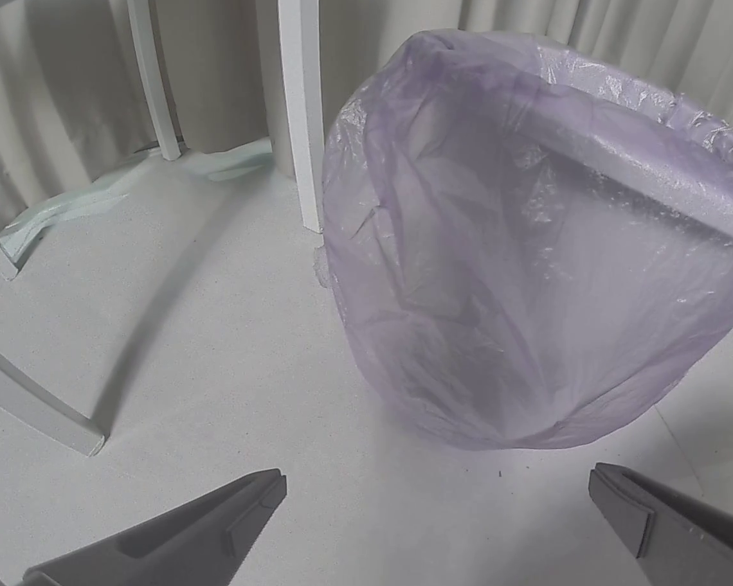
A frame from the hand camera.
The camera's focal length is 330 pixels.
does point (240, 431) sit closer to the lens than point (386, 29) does yes
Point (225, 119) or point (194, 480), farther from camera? point (225, 119)
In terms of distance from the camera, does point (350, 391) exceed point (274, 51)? no
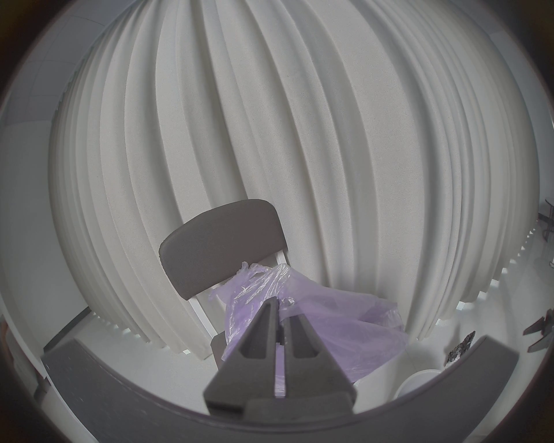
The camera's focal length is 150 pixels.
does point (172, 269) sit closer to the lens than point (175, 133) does yes
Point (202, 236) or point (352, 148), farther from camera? point (202, 236)
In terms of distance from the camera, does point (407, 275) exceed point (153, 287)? no
